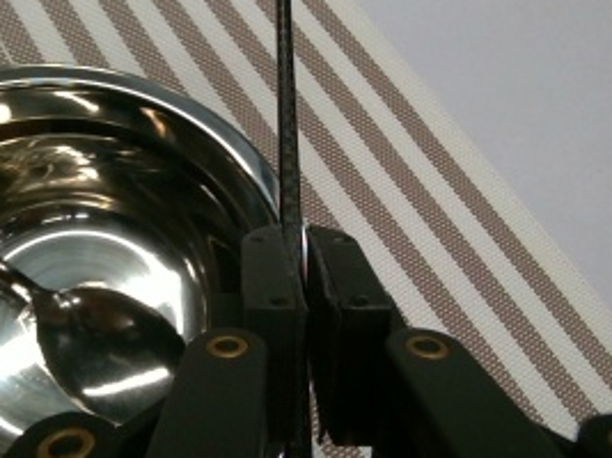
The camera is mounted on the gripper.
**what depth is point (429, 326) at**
Roughly 19.8 centimetres from the viewpoint.

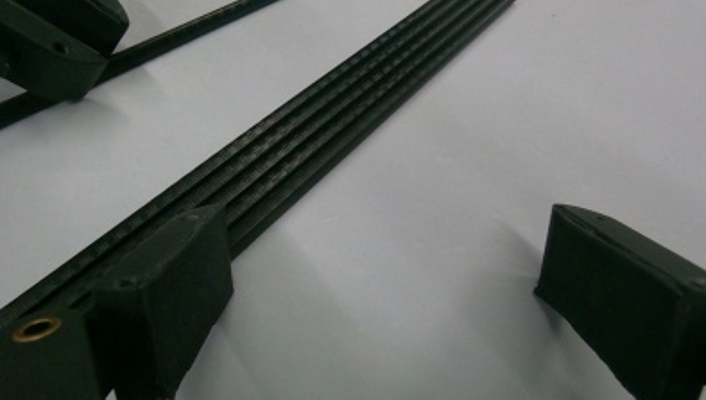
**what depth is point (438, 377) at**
Roughly 9.1 centimetres from the viewpoint.

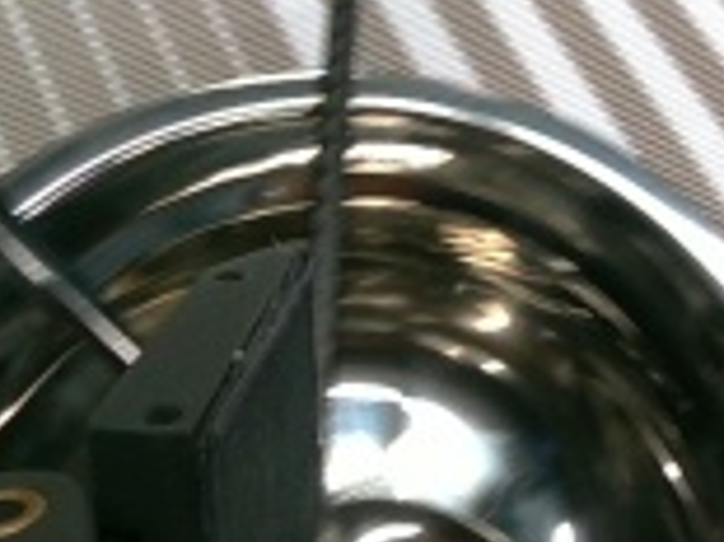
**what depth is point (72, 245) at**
Roughly 15.1 centimetres from the viewpoint.

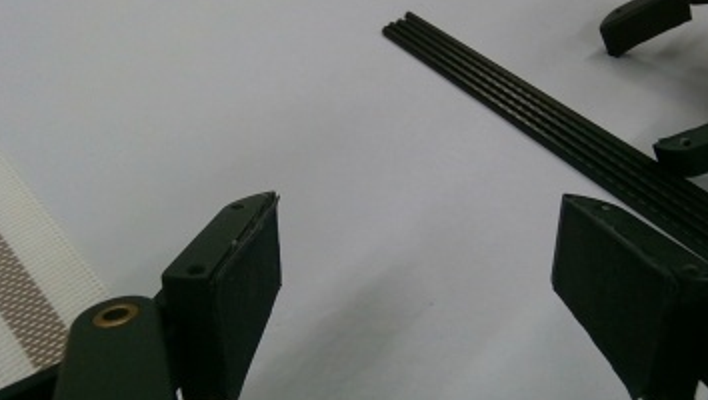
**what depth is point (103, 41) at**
Roughly 21.0 centimetres from the viewpoint.

